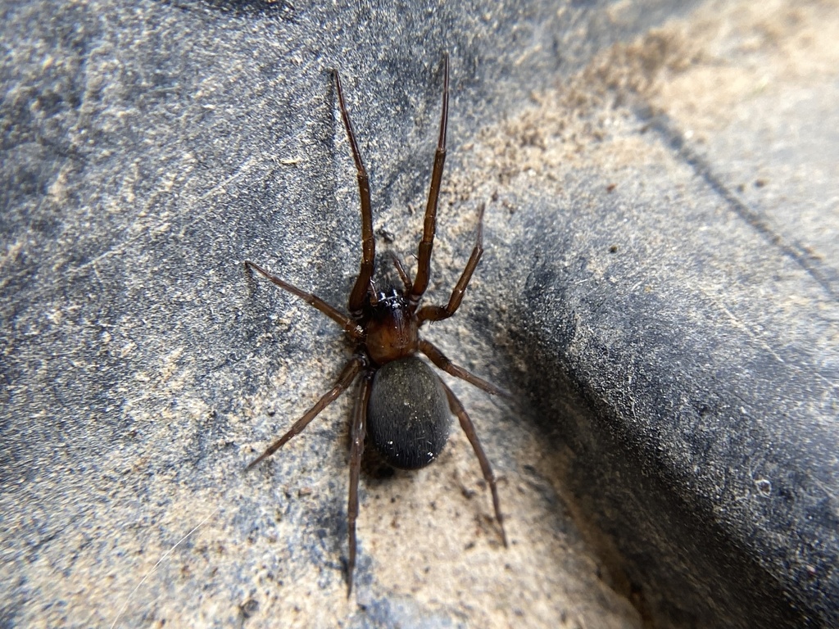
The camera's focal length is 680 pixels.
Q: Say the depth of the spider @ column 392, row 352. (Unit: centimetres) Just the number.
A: 4.0
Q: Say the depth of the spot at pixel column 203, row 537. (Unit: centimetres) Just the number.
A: 3.4
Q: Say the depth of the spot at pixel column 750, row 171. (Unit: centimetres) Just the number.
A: 3.9
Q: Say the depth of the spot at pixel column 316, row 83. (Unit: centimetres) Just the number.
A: 3.2
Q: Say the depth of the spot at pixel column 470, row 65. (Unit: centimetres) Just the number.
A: 3.8
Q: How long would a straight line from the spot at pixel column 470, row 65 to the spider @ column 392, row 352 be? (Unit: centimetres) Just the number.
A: 1.7
